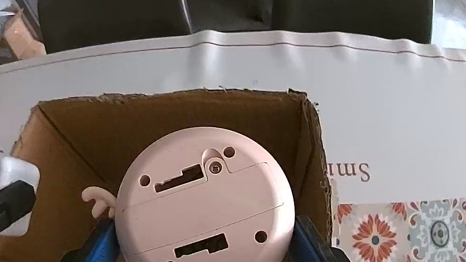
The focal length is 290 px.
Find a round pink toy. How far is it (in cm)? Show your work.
Location: (204, 208)
Edges: (115, 215), (294, 215)
Size in pixels = 294 - 115 = 179 px
Actual size ≈ 6.6 cm
Depth = focal length · actual size / size in pixels = 290 · 6.6 / 179 = 10.7 cm
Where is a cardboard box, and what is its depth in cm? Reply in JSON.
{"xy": [81, 142], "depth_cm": 26.5}
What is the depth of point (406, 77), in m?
0.36
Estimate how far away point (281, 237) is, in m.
0.10
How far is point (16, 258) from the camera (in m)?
0.19
